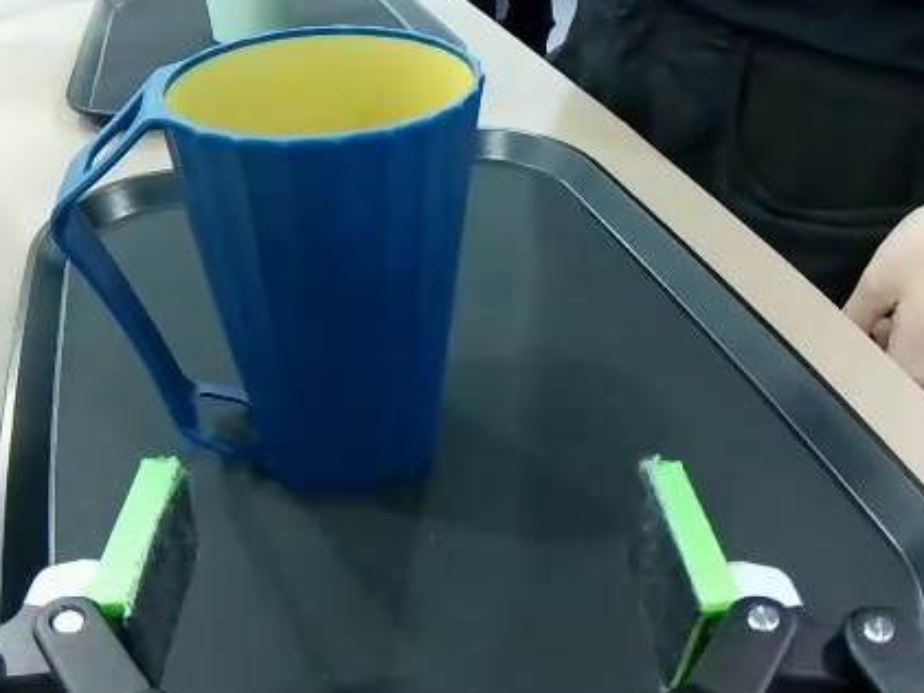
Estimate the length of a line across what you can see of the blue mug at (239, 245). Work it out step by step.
Actual size ≈ 10.1 cm
Edges: (54, 220), (454, 274)
Size in the image = √((454 − 54)² + (274 − 220)²) = 404 px
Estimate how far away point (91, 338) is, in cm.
29.1
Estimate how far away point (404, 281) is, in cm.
18.8
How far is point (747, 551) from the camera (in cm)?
20.6
